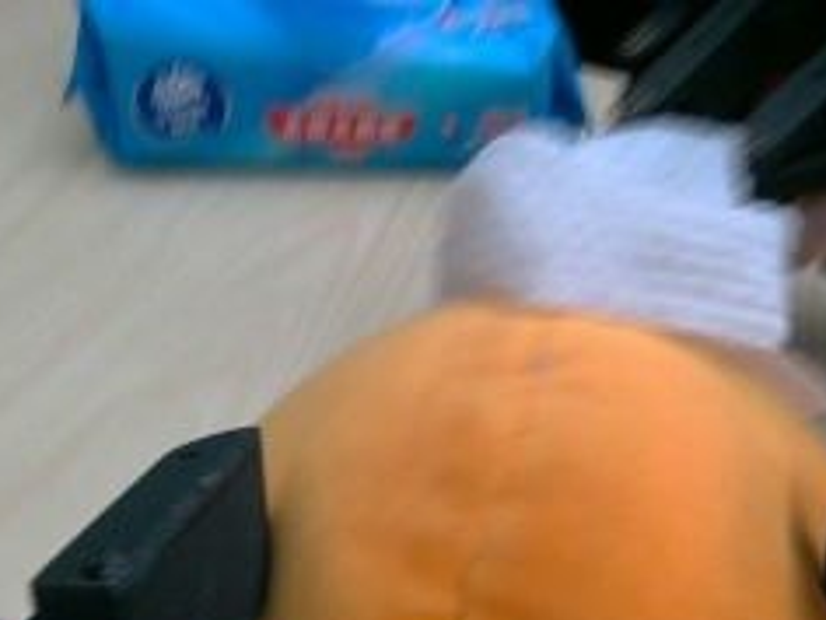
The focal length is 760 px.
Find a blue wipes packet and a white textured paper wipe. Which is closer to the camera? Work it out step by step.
Blue wipes packet: at (218, 82), depth ≈ 29.1 cm
White textured paper wipe: at (610, 225), depth ≈ 13.5 cm
Comparison: 13.5 < 29.1
Closer: white textured paper wipe
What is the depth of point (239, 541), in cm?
8.8
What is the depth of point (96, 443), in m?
0.213
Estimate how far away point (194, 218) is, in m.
0.296
